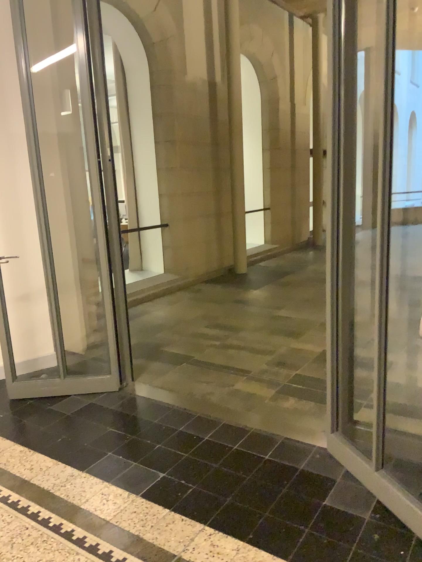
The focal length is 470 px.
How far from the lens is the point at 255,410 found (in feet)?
10.1

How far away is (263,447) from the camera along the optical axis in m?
2.62

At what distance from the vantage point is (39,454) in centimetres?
269

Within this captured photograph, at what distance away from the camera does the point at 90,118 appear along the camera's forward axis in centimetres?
308

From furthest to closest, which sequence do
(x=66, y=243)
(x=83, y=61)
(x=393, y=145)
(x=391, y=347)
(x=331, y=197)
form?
1. (x=66, y=243)
2. (x=83, y=61)
3. (x=331, y=197)
4. (x=391, y=347)
5. (x=393, y=145)

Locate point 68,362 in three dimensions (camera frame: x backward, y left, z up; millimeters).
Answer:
(-3889, 1182, -729)

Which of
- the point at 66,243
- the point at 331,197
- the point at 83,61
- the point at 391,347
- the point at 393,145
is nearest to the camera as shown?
the point at 393,145

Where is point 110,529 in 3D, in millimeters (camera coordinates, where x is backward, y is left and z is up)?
(-2084, 447, -1136)

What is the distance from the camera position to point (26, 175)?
363 centimetres

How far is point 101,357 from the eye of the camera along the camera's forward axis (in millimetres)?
4020

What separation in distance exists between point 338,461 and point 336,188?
1.42 m

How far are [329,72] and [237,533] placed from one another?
7.00 feet

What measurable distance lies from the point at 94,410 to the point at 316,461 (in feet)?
5.03

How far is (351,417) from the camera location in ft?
8.64

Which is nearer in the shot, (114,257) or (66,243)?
(114,257)

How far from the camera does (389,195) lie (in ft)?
6.31

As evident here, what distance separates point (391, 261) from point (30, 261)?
9.69 ft

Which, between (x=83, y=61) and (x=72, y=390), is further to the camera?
(x=72, y=390)

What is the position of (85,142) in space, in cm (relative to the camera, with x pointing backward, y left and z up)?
(-310, 83, 88)

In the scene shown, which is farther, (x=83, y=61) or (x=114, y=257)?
(x=114, y=257)

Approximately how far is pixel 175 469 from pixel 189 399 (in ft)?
2.67

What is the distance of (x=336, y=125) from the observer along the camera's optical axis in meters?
2.29

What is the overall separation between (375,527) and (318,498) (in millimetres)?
277
